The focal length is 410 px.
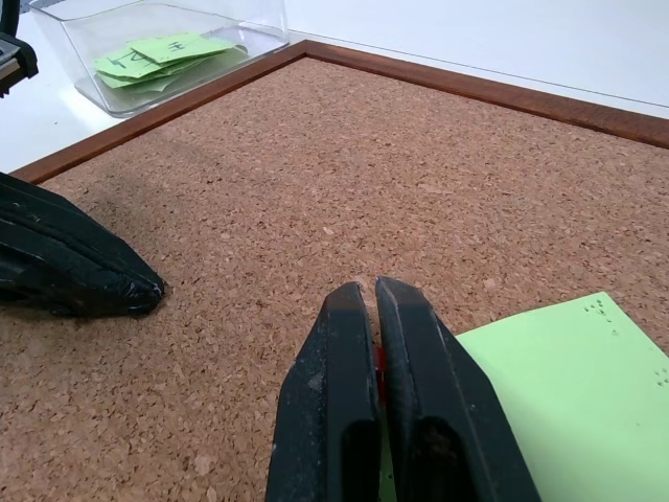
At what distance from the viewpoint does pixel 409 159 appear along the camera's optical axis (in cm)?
16.2

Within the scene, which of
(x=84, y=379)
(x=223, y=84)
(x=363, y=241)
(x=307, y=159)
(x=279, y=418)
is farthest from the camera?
(x=223, y=84)

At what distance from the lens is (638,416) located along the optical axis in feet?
0.278

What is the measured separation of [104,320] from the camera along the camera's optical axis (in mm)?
120

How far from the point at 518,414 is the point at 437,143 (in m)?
0.113

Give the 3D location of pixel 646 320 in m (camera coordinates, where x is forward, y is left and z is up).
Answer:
(0.100, -0.078, -0.017)

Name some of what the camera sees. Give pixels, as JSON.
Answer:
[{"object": "red pushpin", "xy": [378, 362]}]

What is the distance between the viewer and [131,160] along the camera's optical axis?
0.613ft

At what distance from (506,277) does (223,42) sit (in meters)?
0.249

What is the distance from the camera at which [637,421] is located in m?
0.084

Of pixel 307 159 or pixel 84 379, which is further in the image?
pixel 307 159

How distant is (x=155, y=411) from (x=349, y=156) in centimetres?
11.5

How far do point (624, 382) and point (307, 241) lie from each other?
9.1 cm

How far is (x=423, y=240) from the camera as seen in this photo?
0.423 feet

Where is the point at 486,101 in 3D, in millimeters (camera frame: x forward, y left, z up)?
(189, -72, 69)

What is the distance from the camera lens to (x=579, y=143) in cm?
15.7

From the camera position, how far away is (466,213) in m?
0.135

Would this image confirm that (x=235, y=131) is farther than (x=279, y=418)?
Yes
